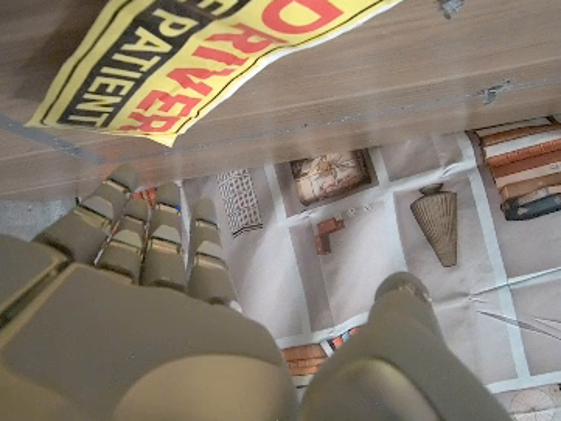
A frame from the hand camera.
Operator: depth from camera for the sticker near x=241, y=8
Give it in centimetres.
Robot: 12.7 centimetres
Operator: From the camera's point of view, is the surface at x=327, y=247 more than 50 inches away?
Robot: nope
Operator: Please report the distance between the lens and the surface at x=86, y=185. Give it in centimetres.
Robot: 49.5 centimetres
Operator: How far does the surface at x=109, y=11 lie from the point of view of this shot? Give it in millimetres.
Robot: 113 millimetres
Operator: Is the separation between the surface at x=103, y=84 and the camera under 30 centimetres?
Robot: yep
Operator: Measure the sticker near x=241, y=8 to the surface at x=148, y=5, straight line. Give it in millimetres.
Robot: 34 millimetres
